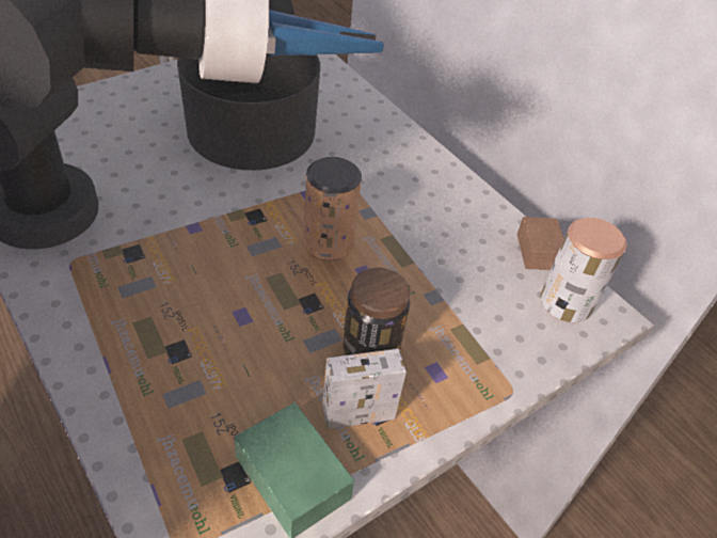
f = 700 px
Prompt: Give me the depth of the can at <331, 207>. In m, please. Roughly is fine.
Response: 0.83 m

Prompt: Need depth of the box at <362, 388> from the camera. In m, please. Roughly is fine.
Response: 0.69 m

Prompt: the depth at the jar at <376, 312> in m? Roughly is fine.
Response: 0.72 m

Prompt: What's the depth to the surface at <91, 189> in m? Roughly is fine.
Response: 0.90 m

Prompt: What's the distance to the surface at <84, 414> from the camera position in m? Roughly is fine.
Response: 0.72 m

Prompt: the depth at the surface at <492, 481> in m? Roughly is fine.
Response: 1.61 m

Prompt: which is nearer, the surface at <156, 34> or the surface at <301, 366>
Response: the surface at <156, 34>

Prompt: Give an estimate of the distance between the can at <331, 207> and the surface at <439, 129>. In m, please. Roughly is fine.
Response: 0.52 m

